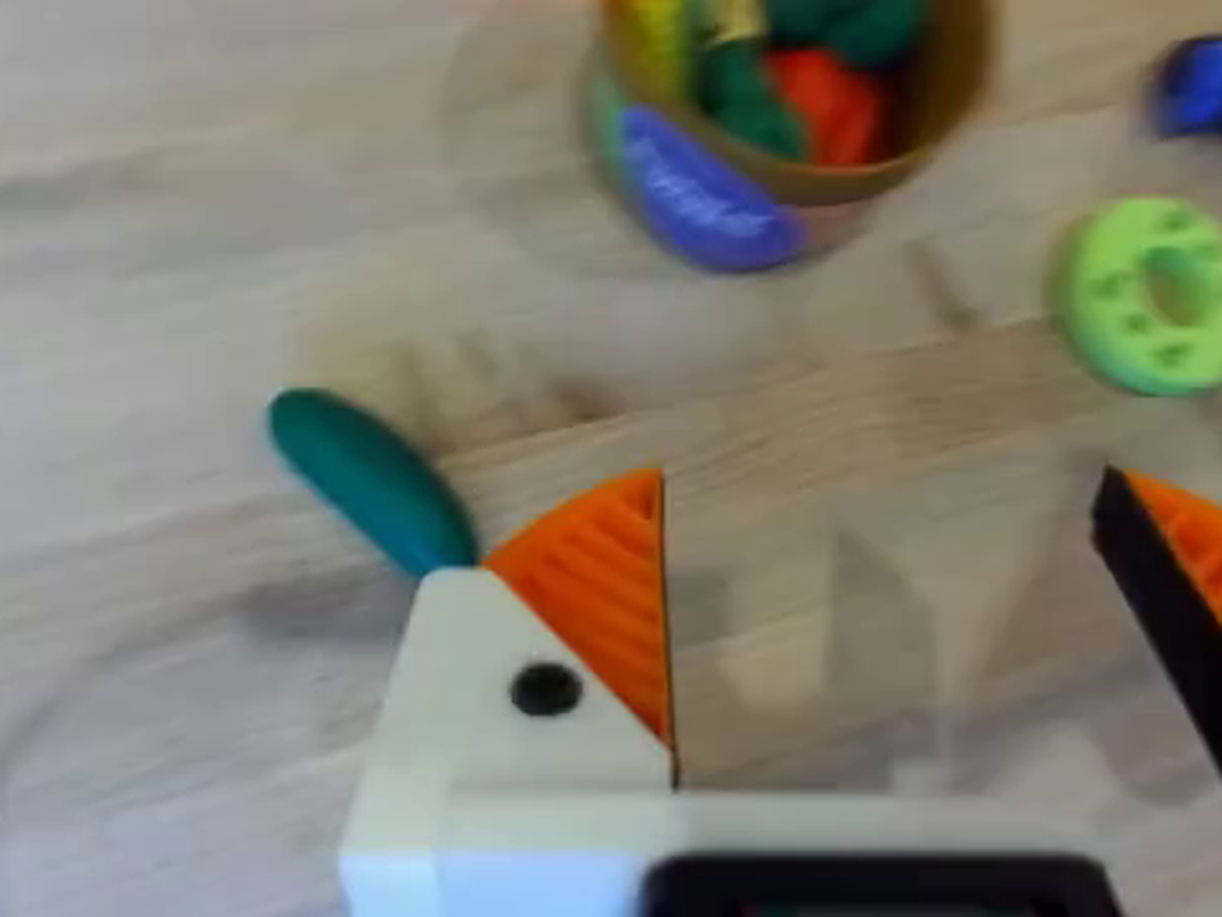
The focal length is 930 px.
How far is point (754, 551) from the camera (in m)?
0.359
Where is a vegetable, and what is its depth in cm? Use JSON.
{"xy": [370, 477], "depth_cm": 31.0}
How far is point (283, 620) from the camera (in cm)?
32.0
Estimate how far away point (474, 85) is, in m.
0.381
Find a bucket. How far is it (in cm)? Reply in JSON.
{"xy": [782, 115], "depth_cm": 31.4}
